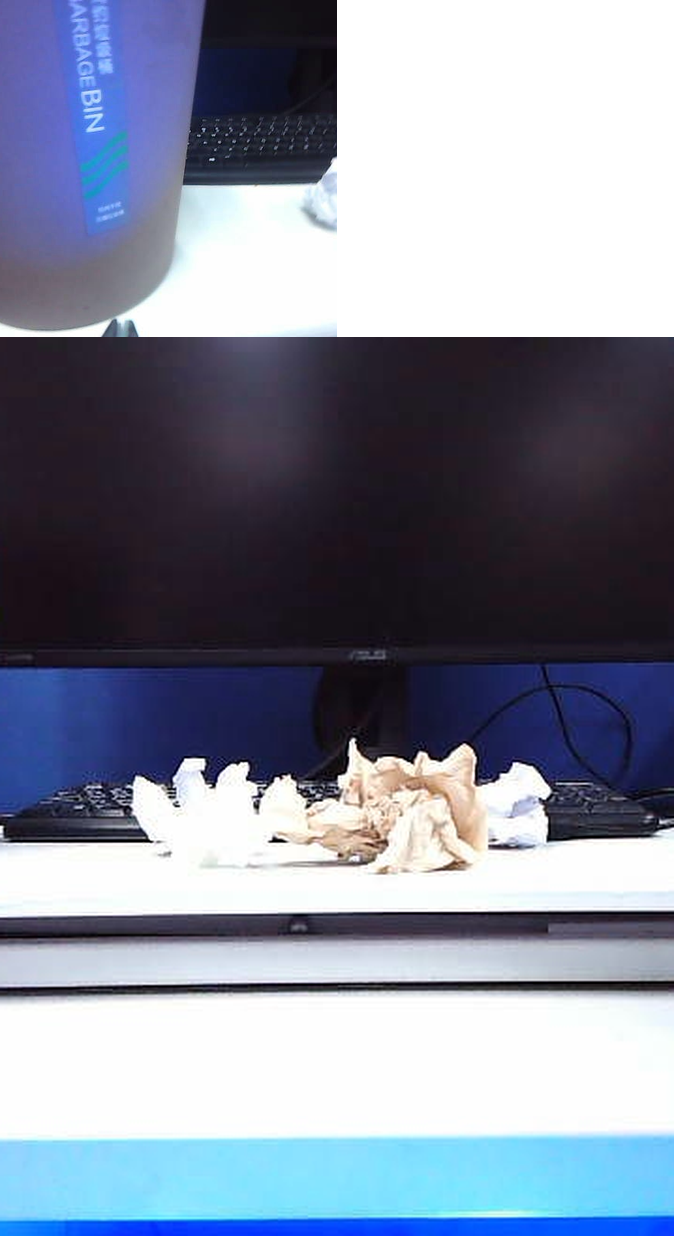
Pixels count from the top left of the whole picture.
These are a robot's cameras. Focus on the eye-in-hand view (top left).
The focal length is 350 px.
**Question:** Looking at the gripper, is the bin near [43, 153] off to its left or its right?
(A) right
(B) left
**Answer:** B

**Question:** How far into the scene is the bin near [43, 153], counting from the camera?
(A) 138.7 cm
(B) 66.8 cm
(C) 32.1 cm
(D) 15.5 cm
**Answer:** D

**Question:** How far is the bin near [43, 153] displaced vertically from the end effector's aim, in the end effector frame?
**Answer:** up 1.6 cm

